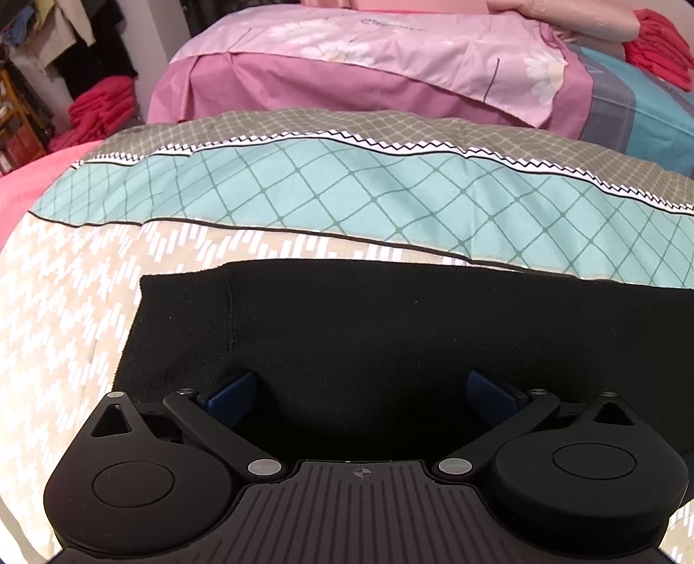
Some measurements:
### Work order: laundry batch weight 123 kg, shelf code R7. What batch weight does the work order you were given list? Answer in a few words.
123 kg

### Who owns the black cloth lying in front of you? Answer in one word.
Unknown

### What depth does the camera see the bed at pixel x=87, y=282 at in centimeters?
18.3 cm.

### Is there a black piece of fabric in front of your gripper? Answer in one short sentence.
Yes, a black piece of fabric is in front of my gripper.

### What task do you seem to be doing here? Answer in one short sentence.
I seem to be handling or folding a black piece of fabric on a bed.

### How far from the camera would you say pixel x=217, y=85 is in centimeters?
59.3 cm.

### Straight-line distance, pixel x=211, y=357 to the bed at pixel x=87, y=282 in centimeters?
14.8 cm.

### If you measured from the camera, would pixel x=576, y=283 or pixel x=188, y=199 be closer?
Pixel x=576, y=283.

